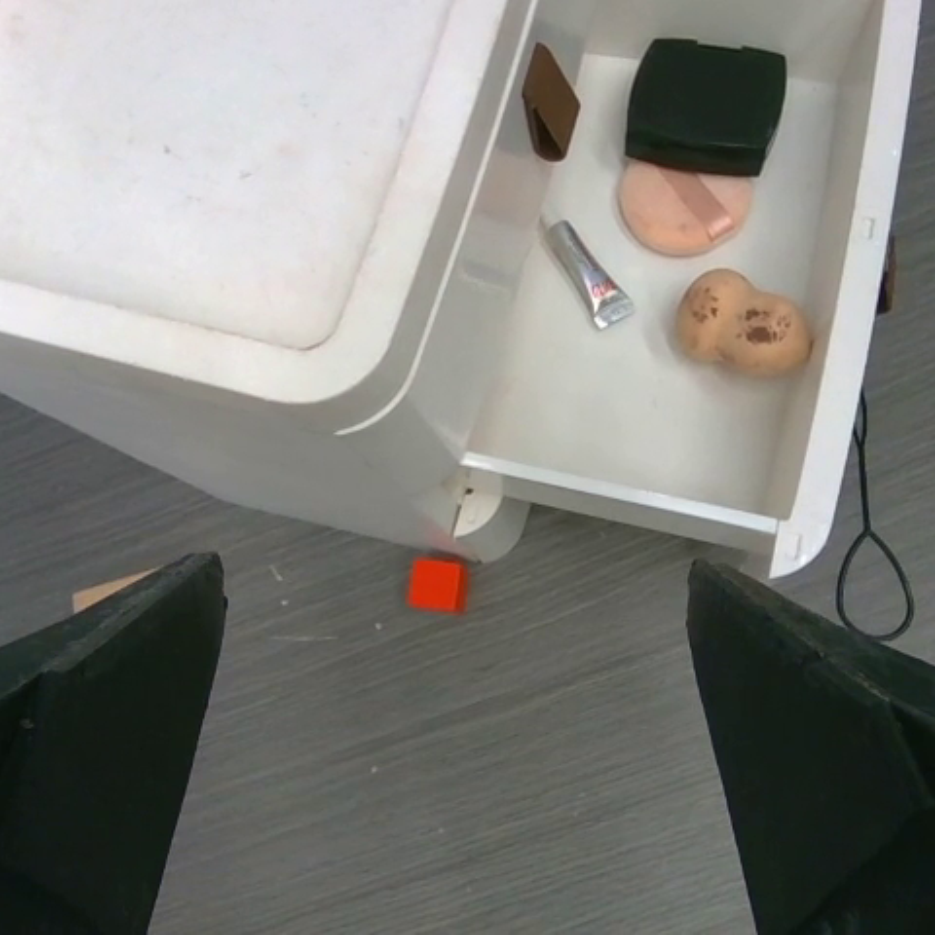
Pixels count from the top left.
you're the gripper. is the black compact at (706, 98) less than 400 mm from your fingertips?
yes

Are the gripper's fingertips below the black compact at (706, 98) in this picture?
yes

